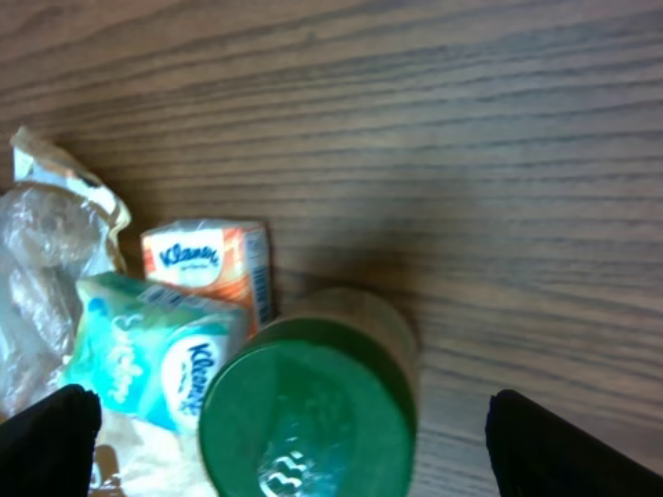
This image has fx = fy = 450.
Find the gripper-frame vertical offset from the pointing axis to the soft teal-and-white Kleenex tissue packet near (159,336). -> Down 0.030 meters.
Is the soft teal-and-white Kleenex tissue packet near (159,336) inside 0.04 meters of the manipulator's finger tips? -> No.
